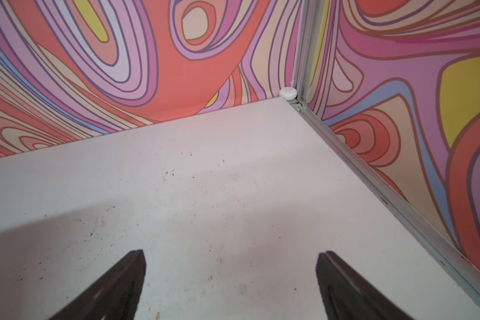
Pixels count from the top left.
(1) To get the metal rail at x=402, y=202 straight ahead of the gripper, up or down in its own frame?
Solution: Move the gripper down.
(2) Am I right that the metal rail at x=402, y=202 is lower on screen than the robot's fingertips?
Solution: No.
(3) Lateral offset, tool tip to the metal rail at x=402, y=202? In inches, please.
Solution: Best guess: 10.1in right.
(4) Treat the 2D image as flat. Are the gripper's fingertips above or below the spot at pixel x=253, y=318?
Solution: In the 2D image, the gripper's fingertips are above the spot at pixel x=253, y=318.
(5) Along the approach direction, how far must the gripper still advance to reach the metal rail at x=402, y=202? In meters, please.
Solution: Roughly 0.158m.
